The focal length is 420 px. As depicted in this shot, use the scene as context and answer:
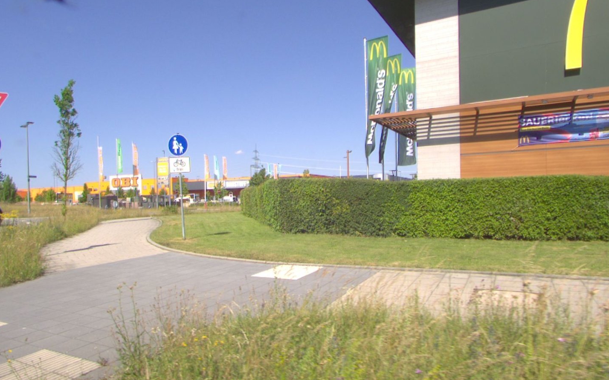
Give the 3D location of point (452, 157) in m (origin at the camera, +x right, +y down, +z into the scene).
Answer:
(5.56, -1.18, 16.26)

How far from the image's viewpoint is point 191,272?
762 cm

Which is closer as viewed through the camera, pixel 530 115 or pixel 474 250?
pixel 474 250

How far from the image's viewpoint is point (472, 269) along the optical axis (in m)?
6.88

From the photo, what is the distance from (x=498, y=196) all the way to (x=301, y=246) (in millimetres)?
4705

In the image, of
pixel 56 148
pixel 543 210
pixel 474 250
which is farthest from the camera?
pixel 56 148

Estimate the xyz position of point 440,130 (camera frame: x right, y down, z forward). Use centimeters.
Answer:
(518, -218, 1647)

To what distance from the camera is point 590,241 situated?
926 centimetres

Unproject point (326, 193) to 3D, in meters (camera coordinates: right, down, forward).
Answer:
(0.64, 0.09, 12.29)

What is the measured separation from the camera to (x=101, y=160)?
52.6m

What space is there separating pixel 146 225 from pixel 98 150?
4134 cm

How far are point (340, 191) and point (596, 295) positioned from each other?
721cm

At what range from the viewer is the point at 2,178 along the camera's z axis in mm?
49860

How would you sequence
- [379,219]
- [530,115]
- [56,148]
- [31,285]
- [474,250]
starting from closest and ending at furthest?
[31,285] < [474,250] < [379,219] < [530,115] < [56,148]

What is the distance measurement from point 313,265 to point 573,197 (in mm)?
5938

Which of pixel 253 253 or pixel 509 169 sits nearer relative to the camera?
pixel 253 253

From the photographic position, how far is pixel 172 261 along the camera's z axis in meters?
8.61

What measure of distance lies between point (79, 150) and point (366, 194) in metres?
14.3

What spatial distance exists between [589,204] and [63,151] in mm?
19554

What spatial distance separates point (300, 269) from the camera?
755 cm

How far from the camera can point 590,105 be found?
14.4 metres

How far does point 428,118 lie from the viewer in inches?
656
